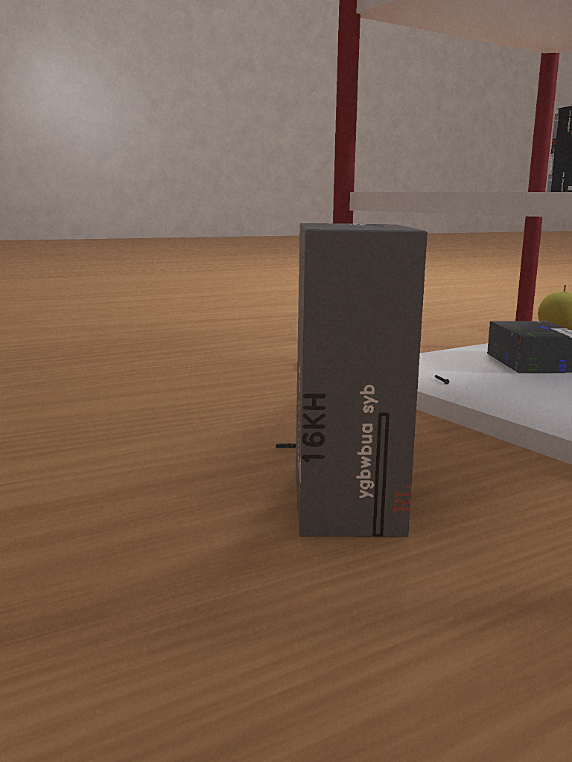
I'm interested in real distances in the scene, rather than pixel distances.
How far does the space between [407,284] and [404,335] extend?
0.027 m

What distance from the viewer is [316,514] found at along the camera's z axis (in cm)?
38.6

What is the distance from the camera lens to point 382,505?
0.385 metres

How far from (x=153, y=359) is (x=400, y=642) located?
1.857 ft

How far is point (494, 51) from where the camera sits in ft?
12.982

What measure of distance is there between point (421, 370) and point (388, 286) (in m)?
0.358

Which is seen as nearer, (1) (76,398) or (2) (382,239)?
(2) (382,239)

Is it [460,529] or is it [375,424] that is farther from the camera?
[460,529]

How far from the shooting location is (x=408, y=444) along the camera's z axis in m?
0.376

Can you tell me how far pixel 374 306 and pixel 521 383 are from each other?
1.149 feet

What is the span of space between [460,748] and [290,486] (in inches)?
9.14

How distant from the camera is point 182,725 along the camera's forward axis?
0.819 feet

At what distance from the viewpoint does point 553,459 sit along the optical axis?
0.512m

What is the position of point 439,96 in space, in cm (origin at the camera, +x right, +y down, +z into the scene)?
(84.5, -156.5, 383.6)

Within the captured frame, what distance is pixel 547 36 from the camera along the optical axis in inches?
27.88

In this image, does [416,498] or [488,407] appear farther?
[488,407]

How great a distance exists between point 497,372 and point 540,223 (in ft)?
0.792

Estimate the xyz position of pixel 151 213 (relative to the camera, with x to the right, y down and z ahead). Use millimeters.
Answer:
(-613, -762, 3182)

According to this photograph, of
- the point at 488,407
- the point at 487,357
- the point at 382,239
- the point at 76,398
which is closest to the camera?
the point at 382,239

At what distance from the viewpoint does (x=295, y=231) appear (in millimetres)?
3576

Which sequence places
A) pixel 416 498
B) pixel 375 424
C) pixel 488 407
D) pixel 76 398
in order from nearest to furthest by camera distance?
1. pixel 375 424
2. pixel 416 498
3. pixel 488 407
4. pixel 76 398

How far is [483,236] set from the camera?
376.3 centimetres

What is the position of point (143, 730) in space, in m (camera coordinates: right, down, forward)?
(-0.050, 0.124, 0.247)
